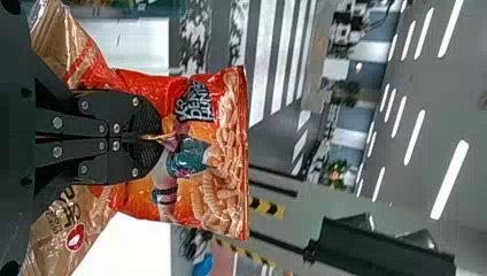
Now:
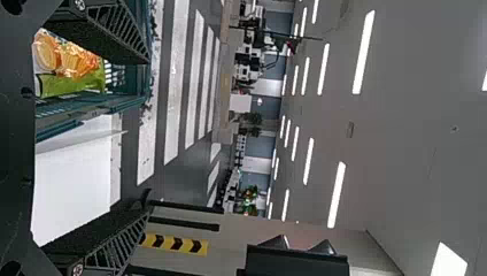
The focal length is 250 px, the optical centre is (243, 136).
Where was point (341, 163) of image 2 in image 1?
[462, 143]
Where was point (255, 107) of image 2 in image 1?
[353, 74]
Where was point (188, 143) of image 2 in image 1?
[275, 109]
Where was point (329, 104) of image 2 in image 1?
[454, 68]
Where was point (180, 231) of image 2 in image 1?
[258, 192]
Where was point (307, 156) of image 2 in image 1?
[412, 133]
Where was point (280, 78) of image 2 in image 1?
[388, 40]
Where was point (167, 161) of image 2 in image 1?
[251, 124]
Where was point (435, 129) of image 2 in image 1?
out of view
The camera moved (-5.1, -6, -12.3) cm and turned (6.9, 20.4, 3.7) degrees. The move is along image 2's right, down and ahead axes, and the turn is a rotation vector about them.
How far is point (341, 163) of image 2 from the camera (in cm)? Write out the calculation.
Same point in image 1: (462, 143)
Lens distortion: small
With the camera's turn undone = (462, 143) rotated by (-6.9, -20.4, -3.7) degrees = (340, 160)
Disparity in y = 160 - 163 = -3 px, too small to triangulate
Estimated depth ≈ 422.1 cm
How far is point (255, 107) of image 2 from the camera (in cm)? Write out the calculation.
Same point in image 1: (353, 74)
Lens distortion: small
With the camera's turn undone = (353, 74) rotated by (-6.9, -20.4, -3.7) degrees = (254, 106)
Disparity in x = 254 - 255 = -1 px, too small to triangulate
Estimated depth ≈ 1320.2 cm
